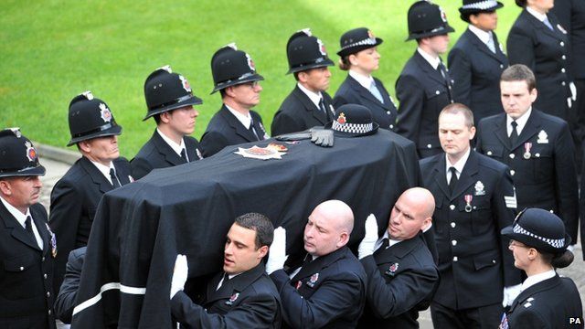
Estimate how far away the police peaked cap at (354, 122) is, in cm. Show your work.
Opposite edges: (330, 126), (378, 126)
True size ≈ 29.9 cm
Size in the image = 378 − 330 = 48 px
Focal length ≈ 2120 px
Distance = focal length × true size / size in the image = 2120 × 29.9 / 48 = 1320.6 cm
